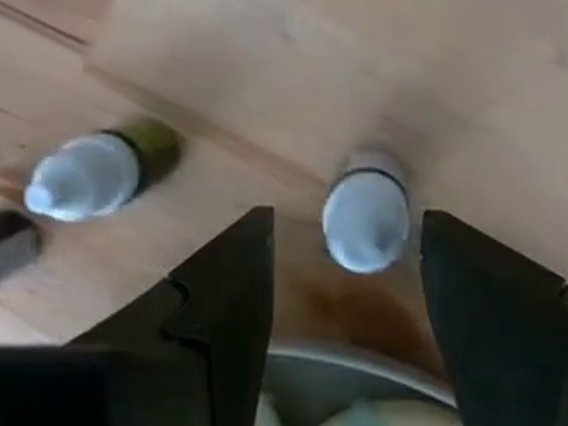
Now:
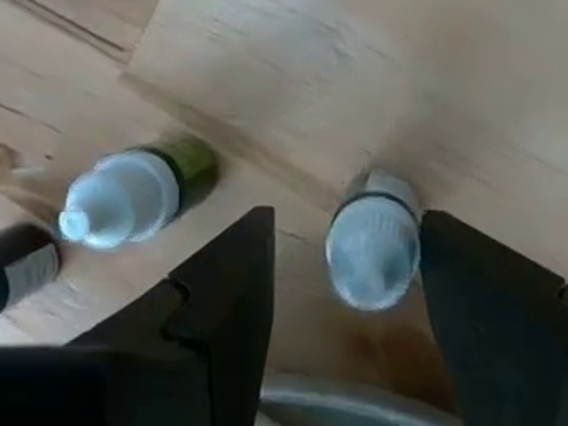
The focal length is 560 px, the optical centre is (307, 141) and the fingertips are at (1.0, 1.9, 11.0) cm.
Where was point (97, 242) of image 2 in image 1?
[62, 216]
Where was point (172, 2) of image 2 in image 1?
out of view
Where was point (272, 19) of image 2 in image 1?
[222, 9]
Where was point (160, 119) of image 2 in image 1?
[122, 105]
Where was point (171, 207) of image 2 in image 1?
[131, 183]
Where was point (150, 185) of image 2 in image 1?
[110, 163]
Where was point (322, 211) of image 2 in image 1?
[275, 179]
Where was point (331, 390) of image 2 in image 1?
[296, 344]
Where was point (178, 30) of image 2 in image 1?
[135, 22]
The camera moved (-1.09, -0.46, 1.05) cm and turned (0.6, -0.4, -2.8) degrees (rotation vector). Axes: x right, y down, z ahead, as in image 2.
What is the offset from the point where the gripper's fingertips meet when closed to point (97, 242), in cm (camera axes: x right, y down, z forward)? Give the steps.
In image 1: (62, 216)
Lens distortion: small
Corrected for the turn = (62, 216) rotated by (-0.6, 0.4, 2.8) degrees = (63, 210)
Shift in x = 63 - 97 = -34 px
Pixels from centre = 63 - 307 = -244 px
Depth = (focal length * move right - pixels from centre * move ahead) / shift = (560 * (-1.09) - (-244) * 1.05) / (-34) = (-610.4 - (-256.2)) / (-34) = -354.2 / (-34) = 10.4 cm
Right of the camera = (x - centre x) * depth / focal length = (97 - 307) * 10.4 / 560 = -3.9 cm
Down from the camera = (y - centre y) * depth / focal length = (242 - 141) * 10.4 / 560 = 1.9 cm
Offset = (right, down, depth) - fingertips = (-3.9, 1.9, 10.4) - (1.0, 1.9, 11.0) = (-4.9, 0.0, -0.6) cm
Between the fingers? maybe
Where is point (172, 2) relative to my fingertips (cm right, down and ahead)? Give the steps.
In image 1: out of view, so can't triangulate
Estimated depth: about 13.6 cm
Right of the camera = (x - centre x) * depth / focal length = (172 - 307) * 13.6 / 560 = -3.3 cm
Down from the camera = (y - centre y) * depth / focal length = (2 - 141) * 13.6 / 560 = -3.4 cm
Offset = (right, down, depth) - fingertips = (-3.3, -3.4, 13.6) - (1.0, 1.9, 11.0) = (-4.3, -5.3, 2.6) cm
Between the fingers? no
